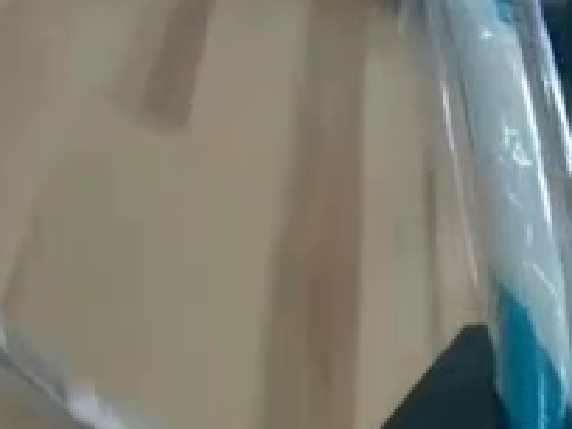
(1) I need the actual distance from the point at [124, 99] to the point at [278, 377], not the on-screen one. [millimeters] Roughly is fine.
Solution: 142
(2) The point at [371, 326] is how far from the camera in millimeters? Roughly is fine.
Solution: 388
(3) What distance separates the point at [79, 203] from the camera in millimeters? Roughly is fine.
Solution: 360
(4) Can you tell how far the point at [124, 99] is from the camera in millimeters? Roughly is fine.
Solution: 408
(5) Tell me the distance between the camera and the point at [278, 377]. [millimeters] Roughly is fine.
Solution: 348
